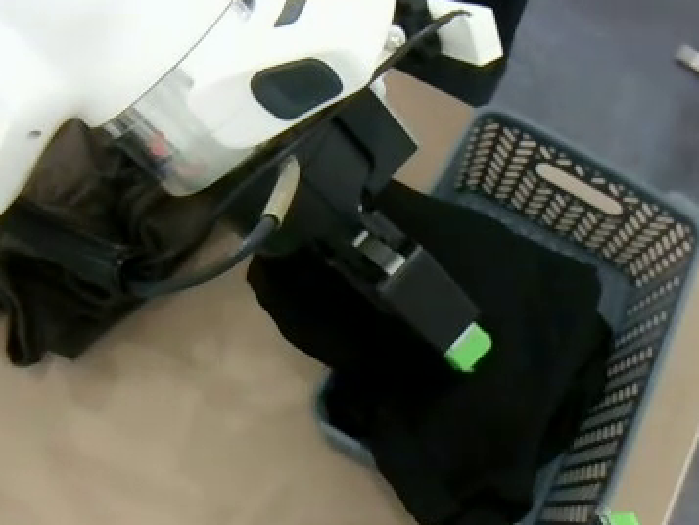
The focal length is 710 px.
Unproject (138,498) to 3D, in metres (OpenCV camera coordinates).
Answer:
(-0.182, 0.193, 0.560)

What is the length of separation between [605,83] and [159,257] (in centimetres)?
163.2

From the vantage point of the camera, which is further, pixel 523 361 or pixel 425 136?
pixel 425 136

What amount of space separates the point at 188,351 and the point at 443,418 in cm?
25.7

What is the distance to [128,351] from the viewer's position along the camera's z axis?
0.61 m

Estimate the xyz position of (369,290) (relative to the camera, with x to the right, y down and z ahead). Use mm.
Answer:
(9, 13, 328)

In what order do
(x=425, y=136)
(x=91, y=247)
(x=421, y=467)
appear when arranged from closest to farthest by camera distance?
1. (x=421, y=467)
2. (x=91, y=247)
3. (x=425, y=136)

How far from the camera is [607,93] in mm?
1861

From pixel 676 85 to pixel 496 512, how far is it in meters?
1.82

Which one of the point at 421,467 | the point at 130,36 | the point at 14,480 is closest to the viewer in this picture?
the point at 130,36

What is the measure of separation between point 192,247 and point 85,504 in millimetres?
241

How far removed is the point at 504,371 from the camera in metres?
0.46

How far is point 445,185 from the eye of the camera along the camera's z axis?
1.921 feet

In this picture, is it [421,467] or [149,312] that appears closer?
[421,467]

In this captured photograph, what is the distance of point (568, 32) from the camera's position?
1935 mm

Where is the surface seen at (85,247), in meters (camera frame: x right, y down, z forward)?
(-0.194, -0.015, 0.501)

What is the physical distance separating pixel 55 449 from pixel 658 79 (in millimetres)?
1890

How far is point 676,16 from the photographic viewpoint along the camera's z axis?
79.28 inches

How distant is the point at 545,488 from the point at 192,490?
30.3 centimetres

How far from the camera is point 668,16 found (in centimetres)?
201.1

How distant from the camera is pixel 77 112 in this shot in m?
0.25

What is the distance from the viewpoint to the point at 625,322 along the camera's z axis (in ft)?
2.05
